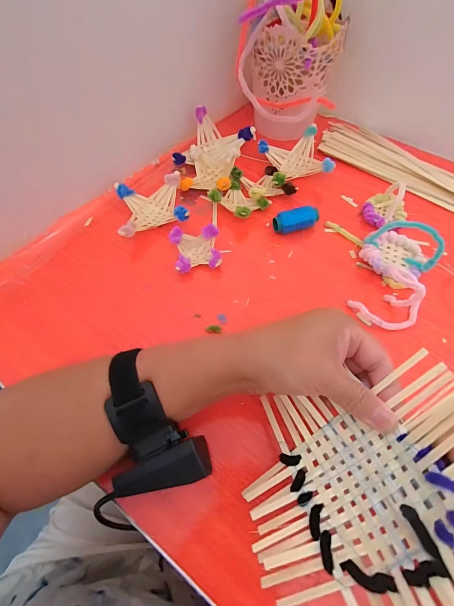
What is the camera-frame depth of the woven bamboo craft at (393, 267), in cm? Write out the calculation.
Edges: (412, 221), (369, 325)
Real size parallel to the image plane ~ 11.9 cm
Apparent size = sqrt((412 - 369)**2 + (325 - 221)**2) = 113 px
Focal length ~ 300 px
Distance from the camera = focal length * real size / apparent size = 300 * 11.9 / 113 = 31.6 cm
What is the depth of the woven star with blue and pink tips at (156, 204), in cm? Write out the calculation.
Edges: (117, 230), (189, 215)
Real size parallel to the image plane ~ 9.2 cm
Apparent size = sqrt((189 - 117)**2 + (230 - 215)**2) = 74 px
Distance from the camera = focal length * real size / apparent size = 300 * 9.2 / 74 = 37.3 cm
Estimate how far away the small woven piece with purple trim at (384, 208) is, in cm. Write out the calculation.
Edges: (360, 214), (404, 200)
Real size parallel to the image plane ~ 5.7 cm
Apparent size = sqrt((404 - 360)**2 + (214 - 200)**2) = 46 px
Distance from the camera = focal length * real size / apparent size = 300 * 5.7 / 46 = 37.2 cm
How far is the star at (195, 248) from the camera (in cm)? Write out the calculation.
Edges: (169, 235), (217, 235)
Real size parallel to the image plane ~ 5.7 cm
Apparent size = 217 - 169 = 48 px
Distance from the camera = focal length * real size / apparent size = 300 * 5.7 / 48 = 35.6 cm
